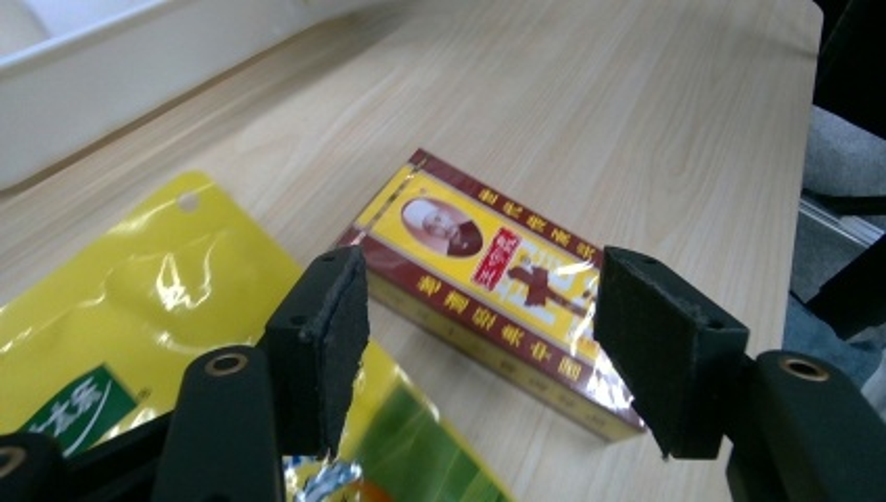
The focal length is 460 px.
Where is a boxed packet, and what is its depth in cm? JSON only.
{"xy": [481, 268], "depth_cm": 16.4}
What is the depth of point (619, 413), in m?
0.146
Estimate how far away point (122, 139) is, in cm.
18.9
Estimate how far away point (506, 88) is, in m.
0.255
